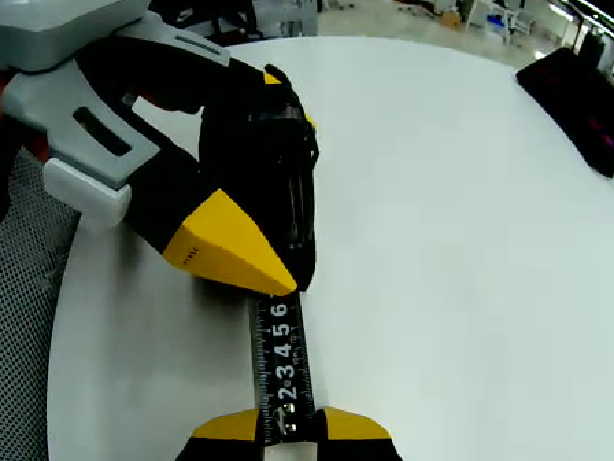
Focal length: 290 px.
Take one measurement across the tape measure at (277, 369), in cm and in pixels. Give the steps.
Physical size ≈ 2.3 cm
Endpoints: (255, 372), (308, 365)
Apparent size = √((308 - 255)² + (372 - 365)²) = 53 px
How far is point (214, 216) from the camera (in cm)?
9.8
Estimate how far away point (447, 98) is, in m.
0.249
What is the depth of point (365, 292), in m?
0.157
